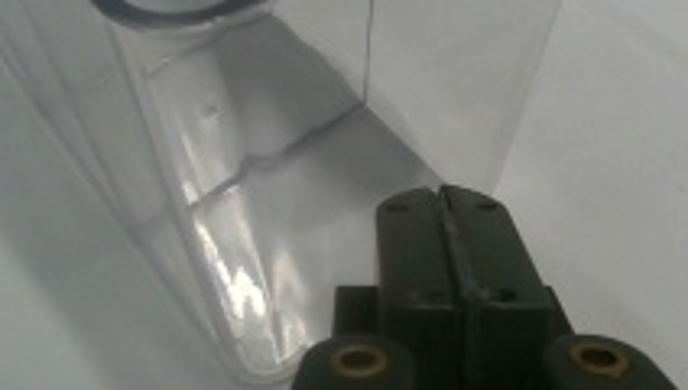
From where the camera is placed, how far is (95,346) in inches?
5.08

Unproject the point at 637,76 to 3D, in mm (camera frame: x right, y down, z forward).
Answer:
(71, -29, 167)

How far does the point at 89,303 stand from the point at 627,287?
4.08 inches

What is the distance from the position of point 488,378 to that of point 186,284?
75 millimetres

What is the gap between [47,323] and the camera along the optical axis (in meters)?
0.131

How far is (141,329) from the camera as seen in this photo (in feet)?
0.430

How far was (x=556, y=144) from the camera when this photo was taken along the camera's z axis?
15.6 centimetres

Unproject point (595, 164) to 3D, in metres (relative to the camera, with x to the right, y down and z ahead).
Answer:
(0.055, -0.007, 0.153)

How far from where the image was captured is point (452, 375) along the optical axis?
0.255 feet

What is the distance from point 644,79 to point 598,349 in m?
0.115

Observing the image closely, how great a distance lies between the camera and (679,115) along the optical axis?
6.34 inches

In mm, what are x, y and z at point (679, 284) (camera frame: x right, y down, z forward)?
(67, 18, 137)

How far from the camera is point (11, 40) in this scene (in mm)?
155

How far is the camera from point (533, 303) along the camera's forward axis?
0.077m

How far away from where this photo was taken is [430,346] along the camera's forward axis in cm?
7.7

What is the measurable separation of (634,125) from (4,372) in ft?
0.456
